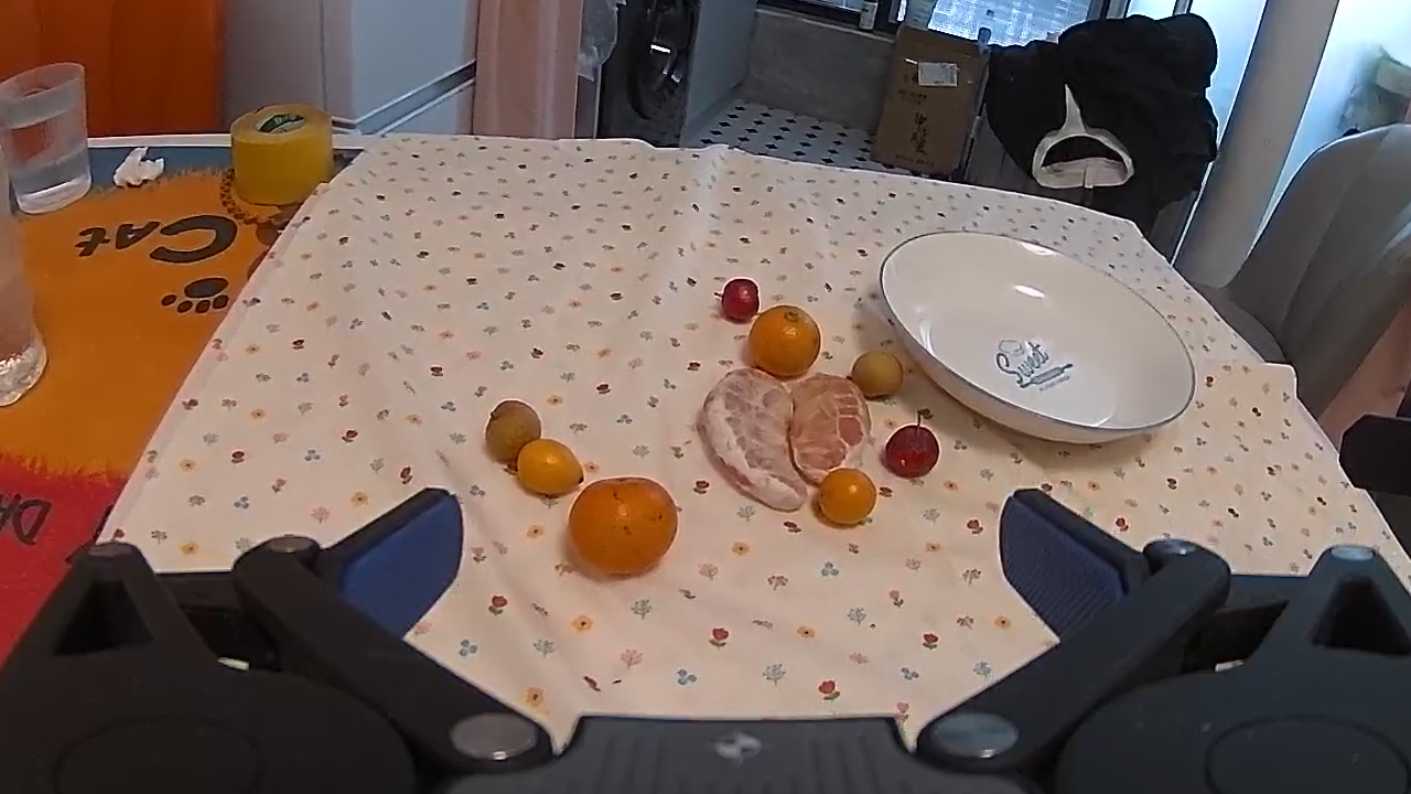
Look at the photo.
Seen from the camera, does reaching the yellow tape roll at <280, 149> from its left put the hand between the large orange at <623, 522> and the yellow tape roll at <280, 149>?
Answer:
no
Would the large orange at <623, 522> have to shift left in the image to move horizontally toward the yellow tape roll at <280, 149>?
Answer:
yes
